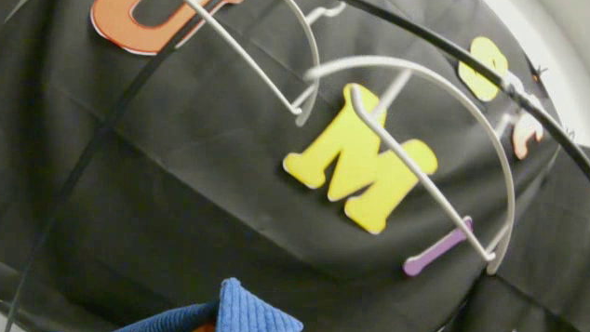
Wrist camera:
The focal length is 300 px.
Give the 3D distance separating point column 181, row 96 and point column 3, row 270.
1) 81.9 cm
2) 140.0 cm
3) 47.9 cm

1) 81.9 cm

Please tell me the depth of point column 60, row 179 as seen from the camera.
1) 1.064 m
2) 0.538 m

2) 0.538 m

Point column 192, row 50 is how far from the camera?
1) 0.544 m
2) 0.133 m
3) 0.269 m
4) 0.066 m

1) 0.544 m

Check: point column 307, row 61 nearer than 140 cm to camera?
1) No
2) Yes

2) Yes

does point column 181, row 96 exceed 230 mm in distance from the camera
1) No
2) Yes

2) Yes

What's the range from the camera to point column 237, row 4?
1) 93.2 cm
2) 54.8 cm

2) 54.8 cm

